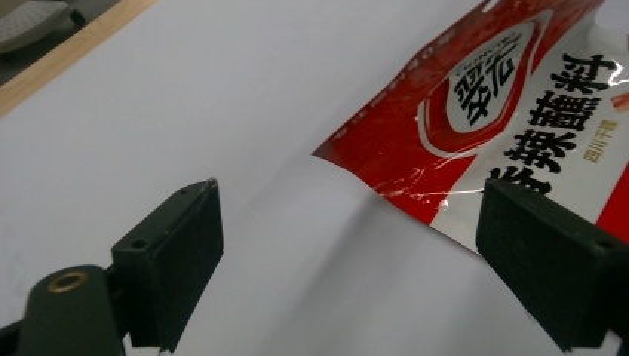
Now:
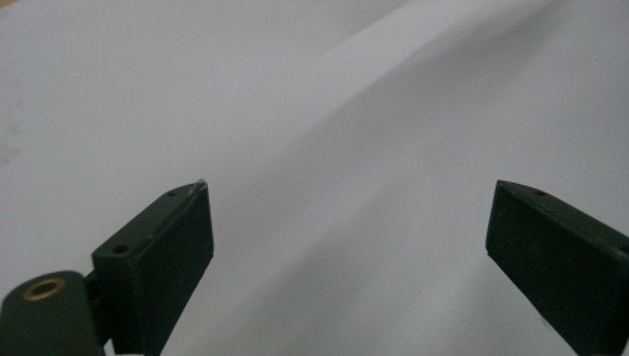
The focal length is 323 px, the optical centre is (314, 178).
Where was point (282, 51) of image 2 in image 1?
[274, 142]
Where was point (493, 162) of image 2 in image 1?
hidden
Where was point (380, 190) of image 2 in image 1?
[410, 315]
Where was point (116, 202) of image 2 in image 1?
out of view
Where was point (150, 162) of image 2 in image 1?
hidden
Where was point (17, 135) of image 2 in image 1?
[18, 296]
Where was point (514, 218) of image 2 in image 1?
on the gripper
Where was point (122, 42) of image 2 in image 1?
[105, 156]
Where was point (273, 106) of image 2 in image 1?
[277, 218]
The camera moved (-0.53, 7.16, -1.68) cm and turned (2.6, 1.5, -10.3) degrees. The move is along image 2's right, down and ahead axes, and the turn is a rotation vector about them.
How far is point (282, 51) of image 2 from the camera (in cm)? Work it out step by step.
Match in image 1: (274, 142)
Lens distortion: small
Without the rotation = (274, 142) rotated by (-2.6, -1.5, 10.3) degrees = (271, 149)
Disparity in y = 149 - 51 = 98 px
Pixels from centre = 149 - 178 = -29 px
Depth = (focal length × move down - pixels from centre × move ahead) / disparity = (323 × 7.16 - (-29) × (-1.68)) / 98 = (2312.68 - 48.72) / 98 = 2263.96 / 98 = 23.1 cm
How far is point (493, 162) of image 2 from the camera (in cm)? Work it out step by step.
Match in image 1: hidden, so can't triangulate
Depth by eye ≈ 16.9 cm
